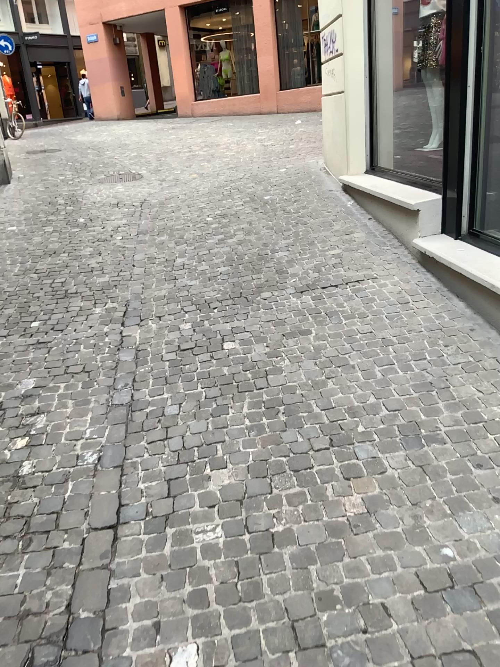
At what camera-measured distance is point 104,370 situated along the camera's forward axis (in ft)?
11.3

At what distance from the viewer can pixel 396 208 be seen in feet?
16.3

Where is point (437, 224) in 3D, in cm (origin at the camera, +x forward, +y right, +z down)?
(427, 145, -78)

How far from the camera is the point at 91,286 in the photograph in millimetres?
4766

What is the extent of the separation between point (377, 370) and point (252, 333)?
3.00 feet

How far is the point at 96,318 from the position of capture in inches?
165

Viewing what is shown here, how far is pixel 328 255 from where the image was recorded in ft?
15.6

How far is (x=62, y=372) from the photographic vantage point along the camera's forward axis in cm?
345

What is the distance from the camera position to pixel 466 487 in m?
2.28

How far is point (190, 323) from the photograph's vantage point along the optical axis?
12.9 feet

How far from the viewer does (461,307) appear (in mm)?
3674

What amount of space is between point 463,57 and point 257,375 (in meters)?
2.66

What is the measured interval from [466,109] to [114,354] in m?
2.92

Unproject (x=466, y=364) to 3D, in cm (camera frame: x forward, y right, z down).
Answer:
(306, 120, 21)

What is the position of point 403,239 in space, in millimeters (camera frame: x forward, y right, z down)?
(4680, 1301, -726)

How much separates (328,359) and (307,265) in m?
1.53
